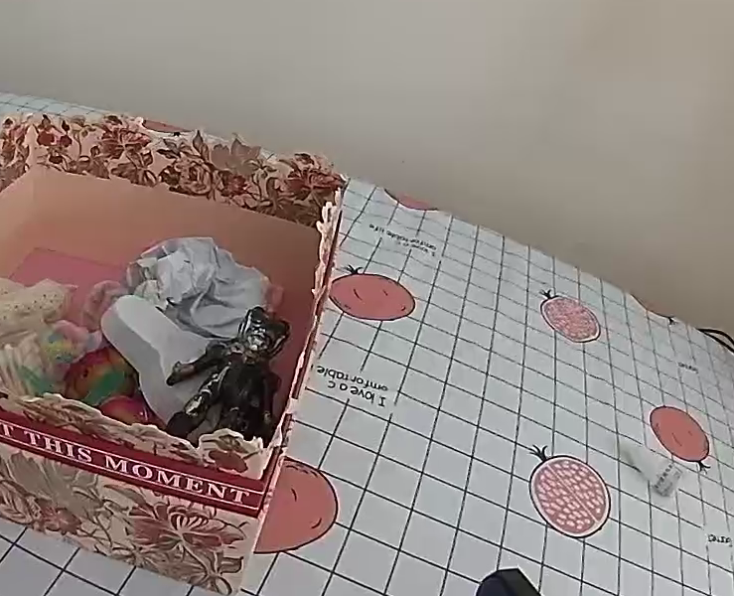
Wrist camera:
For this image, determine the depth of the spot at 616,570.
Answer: ~33.6cm
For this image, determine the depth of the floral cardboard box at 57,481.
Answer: ~21.4cm
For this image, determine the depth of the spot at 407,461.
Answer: ~35.8cm
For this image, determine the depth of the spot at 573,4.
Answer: ~56.7cm
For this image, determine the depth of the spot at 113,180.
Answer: ~39.1cm
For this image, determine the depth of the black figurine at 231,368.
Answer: ~29.5cm
